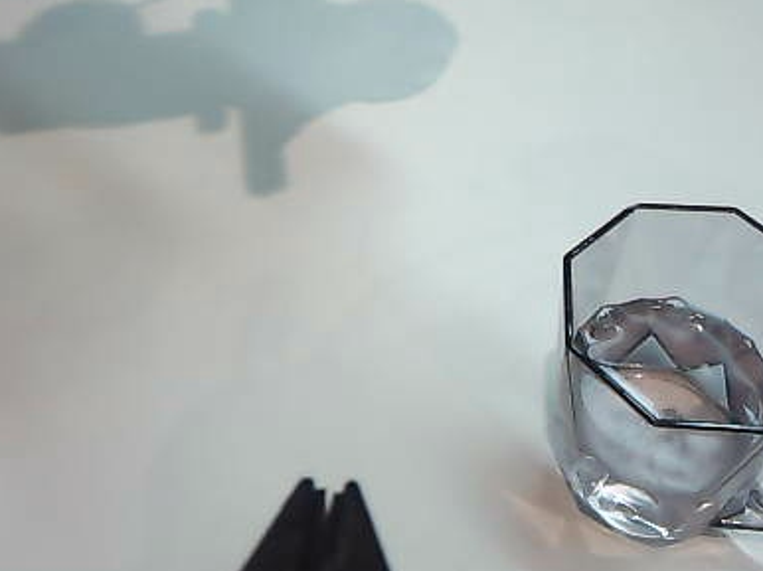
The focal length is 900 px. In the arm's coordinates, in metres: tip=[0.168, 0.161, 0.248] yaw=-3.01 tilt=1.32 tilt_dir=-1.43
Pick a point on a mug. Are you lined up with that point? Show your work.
Mug: at (728, 400)
Going straight down, the gripper lands: below the picture
Error right in the picture: about 0.120 m
Error up in the picture: about 0.133 m
Picture right, in the arm's axes = (cos(yaw), sin(yaw)) = (cos(-3.01), sin(-3.01)) = (-0.991, -0.131)
Picture up, in the arm's axes = (-sin(yaw), cos(yaw)) = (0.131, -0.991)
Move = error right * picture right + error up * picture up = 0.120 * (-0.991, -0.131) + 0.133 * (0.131, -0.991) = (-0.101, -0.148) m
New position = tip + move = (0.168, 0.161) + (-0.101, -0.148) = (0.067, 0.013) m
Length of the move = sqrt((-0.101)^2 + (-0.148)^2) = 0.179 m
Lined up (within 0.02 m)? 0.179 >= 0.02, so no
